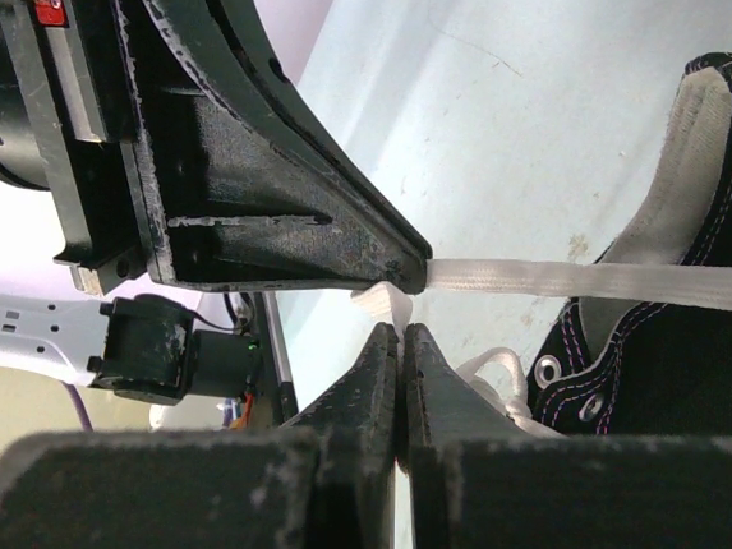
Seen from the camera, pixel (x=567, y=341) lies at a depth of 6 inches.
The camera is separated from pixel (x=193, y=373) by 20 inches.
In this image, the depth of pixel (x=455, y=28) is roughly 14 inches.
Out of pixel (x=681, y=3) and pixel (x=253, y=411), the one further from the camera is pixel (x=253, y=411).
From the viewpoint, pixel (x=615, y=134) is farther than pixel (x=10, y=156) by approximately 2 inches.
The real-world distance between pixel (x=193, y=373) and pixel (x=615, y=134) is approximately 16 inches.
